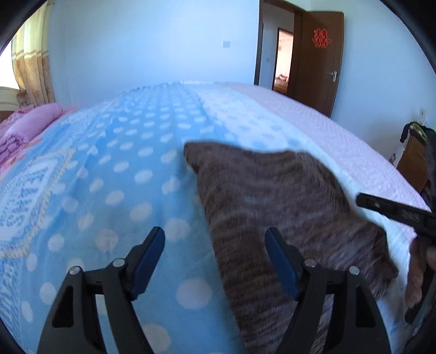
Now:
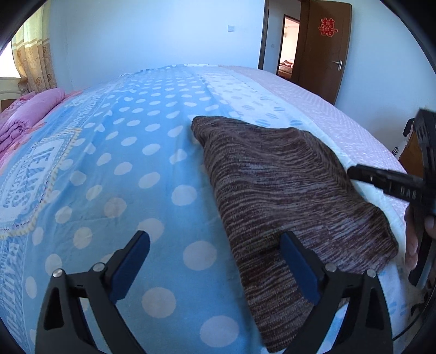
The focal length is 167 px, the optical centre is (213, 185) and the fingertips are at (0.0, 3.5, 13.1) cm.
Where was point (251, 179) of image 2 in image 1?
[246, 212]
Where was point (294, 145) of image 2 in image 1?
[291, 170]
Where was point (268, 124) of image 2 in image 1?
[265, 145]
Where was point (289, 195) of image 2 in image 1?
[284, 229]
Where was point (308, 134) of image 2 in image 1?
[306, 156]
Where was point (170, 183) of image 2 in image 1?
[163, 215]
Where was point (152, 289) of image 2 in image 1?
[146, 326]
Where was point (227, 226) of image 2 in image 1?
[221, 267]
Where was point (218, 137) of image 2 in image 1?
[210, 164]
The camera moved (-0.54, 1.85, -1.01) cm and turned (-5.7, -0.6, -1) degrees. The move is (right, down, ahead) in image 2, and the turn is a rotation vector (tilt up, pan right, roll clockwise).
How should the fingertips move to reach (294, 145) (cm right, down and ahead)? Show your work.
In image 1: (291, 170)
Lens distortion: too large to triangulate
Depth by eye ≈ 21.5 cm
Right of the camera ≈ 11.8 cm
Down from the camera ≈ -5.8 cm
Offset = (right, down, depth) - fingertips = (11.8, -5.8, 21.5) - (0.0, 3.5, 13.1) = (11.8, -9.3, 8.4) cm
Is that point where the fingertips would close? no
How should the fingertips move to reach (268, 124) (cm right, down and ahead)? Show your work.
In image 1: (265, 145)
Lens distortion: small
Without the rotation = (265, 145) rotated by (5.7, 0.6, 1) degrees = (269, 128)
Disparity in y = 128 - 124 = 4 px, too small to triangulate
Depth by eye ≈ 31.2 cm
Right of the camera ≈ 11.4 cm
Down from the camera ≈ -12.5 cm
Offset = (right, down, depth) - fingertips = (11.4, -12.5, 31.2) - (0.0, 3.5, 13.1) = (11.4, -16.0, 18.1) cm
Is that point where the fingertips would close? no
